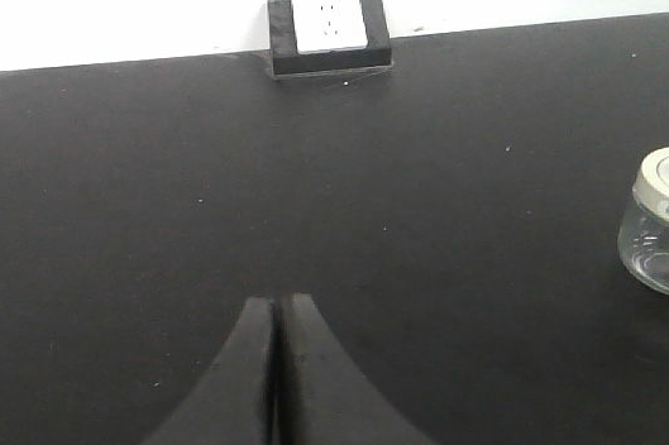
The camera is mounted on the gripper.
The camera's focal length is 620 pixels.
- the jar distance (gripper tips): 14.7 inches
